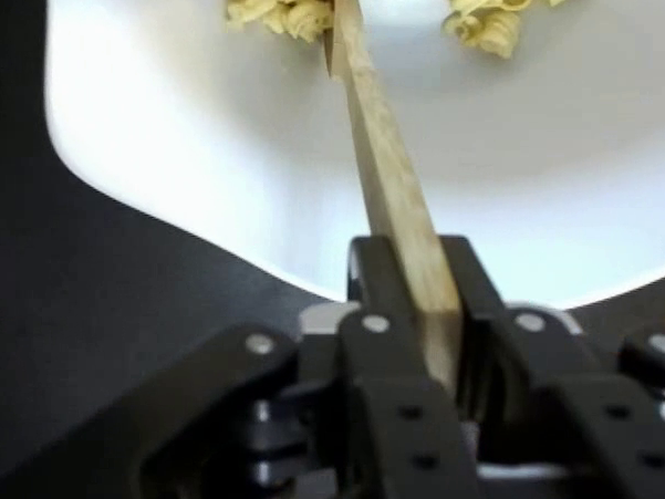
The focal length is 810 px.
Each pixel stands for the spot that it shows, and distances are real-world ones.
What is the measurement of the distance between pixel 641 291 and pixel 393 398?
16.88 inches

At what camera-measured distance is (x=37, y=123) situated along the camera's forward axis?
1.420 ft

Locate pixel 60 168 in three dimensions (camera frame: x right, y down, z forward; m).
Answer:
(-0.153, -0.045, 0.442)

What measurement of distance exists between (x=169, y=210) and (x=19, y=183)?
19.7cm

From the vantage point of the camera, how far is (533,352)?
126 millimetres

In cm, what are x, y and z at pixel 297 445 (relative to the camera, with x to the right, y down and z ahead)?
(-0.6, 2.9, 12.3)

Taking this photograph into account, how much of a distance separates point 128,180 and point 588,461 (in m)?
0.218

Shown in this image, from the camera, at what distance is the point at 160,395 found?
0.362 feet

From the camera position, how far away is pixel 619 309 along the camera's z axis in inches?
19.64

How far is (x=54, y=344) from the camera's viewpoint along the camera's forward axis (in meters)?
0.479

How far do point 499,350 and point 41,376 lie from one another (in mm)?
414

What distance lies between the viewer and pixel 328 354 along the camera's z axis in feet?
0.425

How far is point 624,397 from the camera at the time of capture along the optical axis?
0.105 metres

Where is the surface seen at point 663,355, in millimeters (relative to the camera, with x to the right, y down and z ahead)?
(48, 16, 124)

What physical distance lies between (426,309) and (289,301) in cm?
34.1

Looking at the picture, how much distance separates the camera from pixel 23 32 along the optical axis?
41.6 cm

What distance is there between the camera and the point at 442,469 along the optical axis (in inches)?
3.58

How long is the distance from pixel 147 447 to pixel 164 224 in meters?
0.368
